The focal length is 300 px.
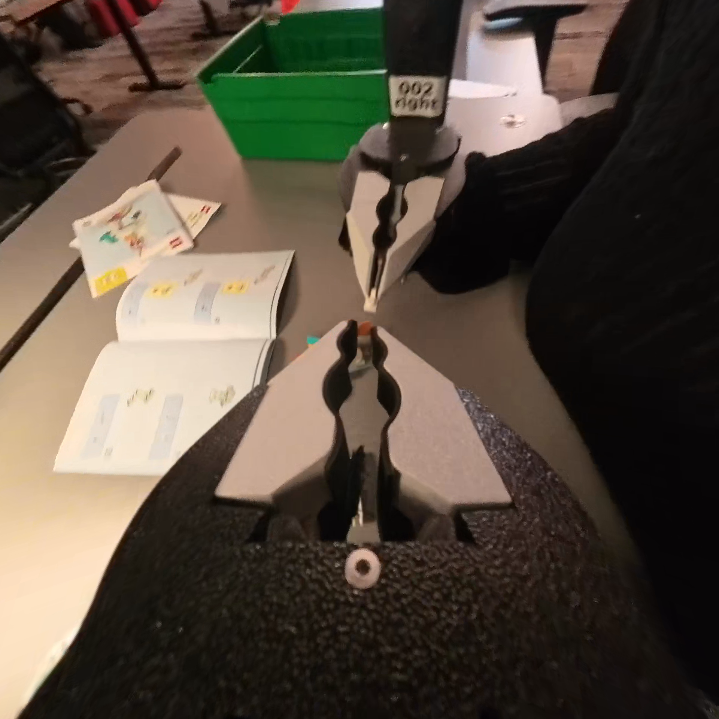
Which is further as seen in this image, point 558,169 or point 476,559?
point 558,169

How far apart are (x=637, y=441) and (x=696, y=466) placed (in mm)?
29

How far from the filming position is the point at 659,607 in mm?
174

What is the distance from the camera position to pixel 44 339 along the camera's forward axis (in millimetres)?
330

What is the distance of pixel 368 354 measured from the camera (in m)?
0.264

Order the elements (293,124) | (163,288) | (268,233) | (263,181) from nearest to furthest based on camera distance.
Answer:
(163,288) → (268,233) → (293,124) → (263,181)

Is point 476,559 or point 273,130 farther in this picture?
point 273,130

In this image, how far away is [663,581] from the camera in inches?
6.82

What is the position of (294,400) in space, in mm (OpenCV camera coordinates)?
(-19, 12, 90)

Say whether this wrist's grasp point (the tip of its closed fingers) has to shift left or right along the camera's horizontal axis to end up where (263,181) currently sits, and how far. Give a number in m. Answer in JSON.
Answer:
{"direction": "left", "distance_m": 0.138}

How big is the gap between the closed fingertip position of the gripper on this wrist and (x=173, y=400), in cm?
20.6

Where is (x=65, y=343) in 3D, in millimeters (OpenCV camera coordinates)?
(-316, -17, 324)

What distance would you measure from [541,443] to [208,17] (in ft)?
16.416

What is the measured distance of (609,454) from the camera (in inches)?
7.58

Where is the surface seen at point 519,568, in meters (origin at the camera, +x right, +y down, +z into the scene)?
(0.027, 0.035, 0.050)

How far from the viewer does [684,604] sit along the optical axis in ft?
0.531

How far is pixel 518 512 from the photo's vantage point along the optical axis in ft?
0.203

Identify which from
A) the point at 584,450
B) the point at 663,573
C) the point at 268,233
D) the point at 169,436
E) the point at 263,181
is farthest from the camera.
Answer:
the point at 263,181

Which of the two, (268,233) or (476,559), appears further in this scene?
(268,233)

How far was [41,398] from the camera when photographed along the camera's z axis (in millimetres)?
293

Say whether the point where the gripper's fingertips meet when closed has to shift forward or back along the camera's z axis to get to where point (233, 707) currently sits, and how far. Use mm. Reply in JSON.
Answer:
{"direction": "back", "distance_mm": 115}

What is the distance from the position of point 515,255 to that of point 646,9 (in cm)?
88.9

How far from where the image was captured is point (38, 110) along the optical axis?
143.2cm

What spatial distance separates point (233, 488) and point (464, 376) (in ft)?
0.735

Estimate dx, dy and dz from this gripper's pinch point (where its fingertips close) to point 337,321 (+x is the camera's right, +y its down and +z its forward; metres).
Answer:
(-0.022, -0.023, 0.147)

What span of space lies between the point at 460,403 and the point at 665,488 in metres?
0.155

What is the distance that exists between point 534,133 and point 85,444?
0.633m
